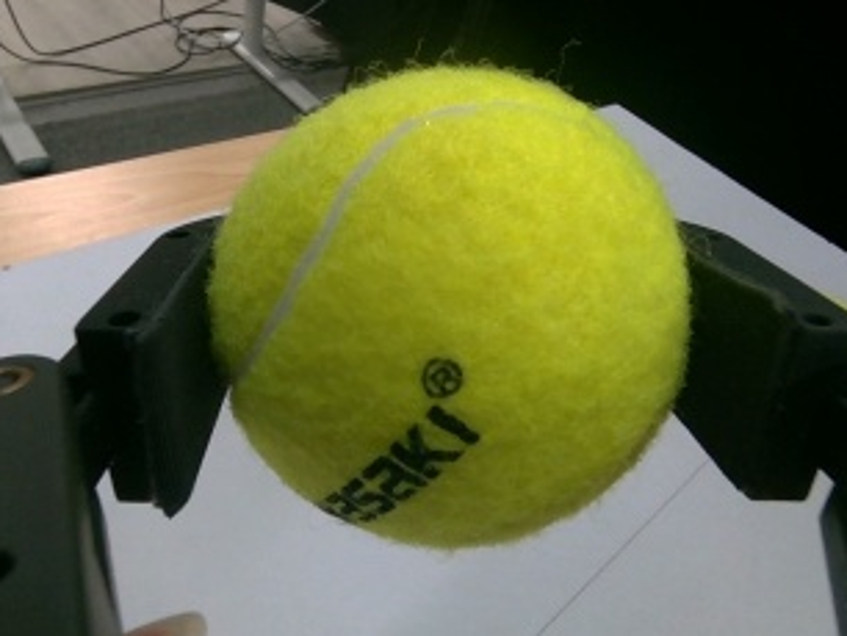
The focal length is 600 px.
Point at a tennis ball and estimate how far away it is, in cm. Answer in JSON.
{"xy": [449, 288], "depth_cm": 6.9}
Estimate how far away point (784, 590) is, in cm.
28.8
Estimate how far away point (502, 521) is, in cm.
8.1
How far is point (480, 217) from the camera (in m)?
0.069
